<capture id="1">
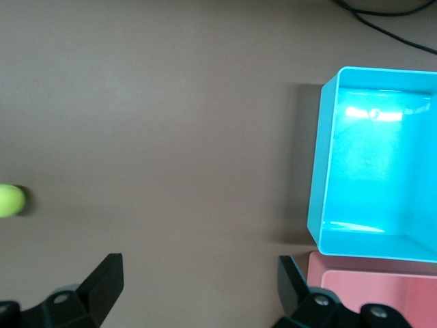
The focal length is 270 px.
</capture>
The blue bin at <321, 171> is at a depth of 0.486 metres.
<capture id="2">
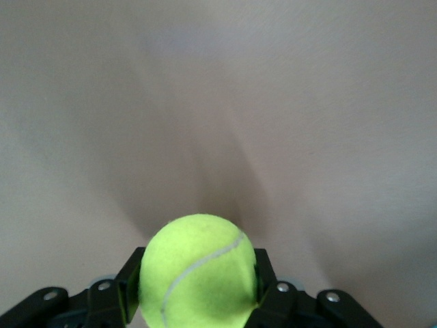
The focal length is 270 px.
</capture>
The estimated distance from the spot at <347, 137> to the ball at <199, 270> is 0.109 metres.
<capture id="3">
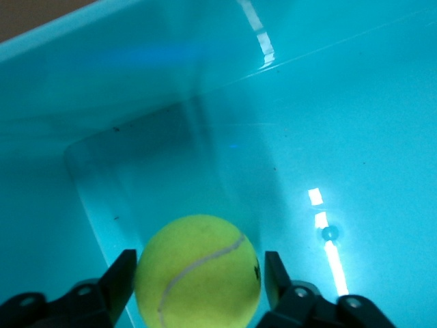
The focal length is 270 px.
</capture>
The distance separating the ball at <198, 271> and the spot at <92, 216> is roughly 0.102 metres.
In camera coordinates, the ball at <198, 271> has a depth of 0.115 metres.
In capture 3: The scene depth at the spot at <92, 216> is 0.180 metres.
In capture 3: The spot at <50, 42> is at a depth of 0.069 metres.
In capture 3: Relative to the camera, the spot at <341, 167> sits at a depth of 0.160 metres.
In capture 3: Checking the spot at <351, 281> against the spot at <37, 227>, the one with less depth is the spot at <37, 227>.
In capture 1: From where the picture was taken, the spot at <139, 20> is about 0.517 metres away.
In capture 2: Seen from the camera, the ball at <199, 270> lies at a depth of 0.119 metres.
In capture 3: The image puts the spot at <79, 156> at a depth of 0.175 metres.
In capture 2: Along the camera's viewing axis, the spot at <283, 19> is 0.146 metres out.
